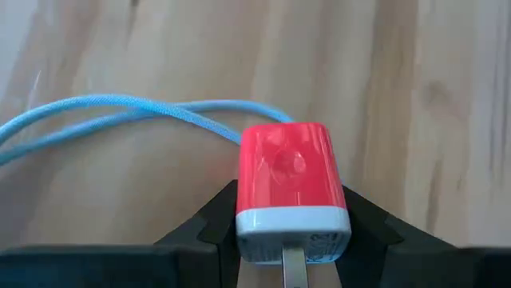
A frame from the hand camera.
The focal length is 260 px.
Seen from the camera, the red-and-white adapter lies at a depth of 0.07 meters.
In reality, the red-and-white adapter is 0.03 meters wide.
